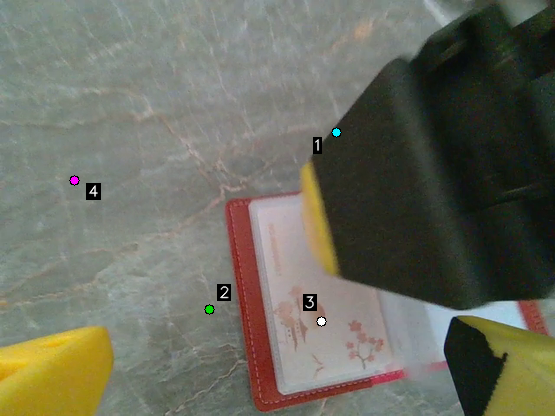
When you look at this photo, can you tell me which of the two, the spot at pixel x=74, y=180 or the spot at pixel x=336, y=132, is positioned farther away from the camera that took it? The spot at pixel x=74, y=180.
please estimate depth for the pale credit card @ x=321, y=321 ~6.9 in.
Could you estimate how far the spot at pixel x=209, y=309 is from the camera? ~6.8 in.
